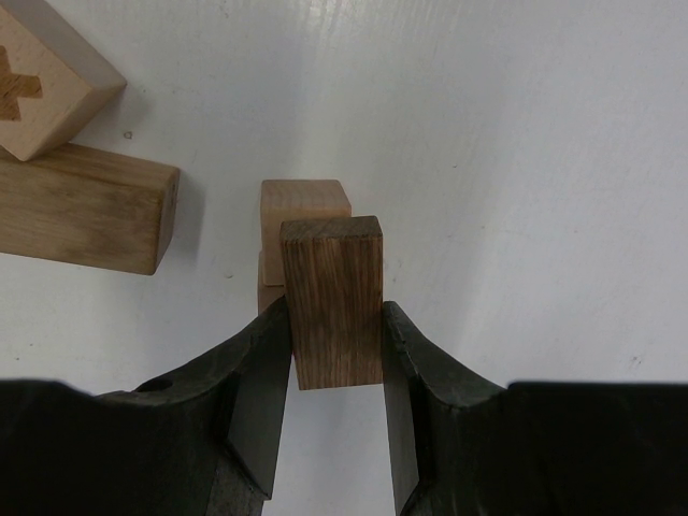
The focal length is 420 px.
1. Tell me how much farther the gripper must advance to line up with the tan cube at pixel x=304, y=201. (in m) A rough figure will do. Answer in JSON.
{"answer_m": 0.02}
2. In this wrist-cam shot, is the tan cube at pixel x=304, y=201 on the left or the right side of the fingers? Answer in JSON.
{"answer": "left"}
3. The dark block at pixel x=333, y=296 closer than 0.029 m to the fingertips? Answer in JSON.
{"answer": true}
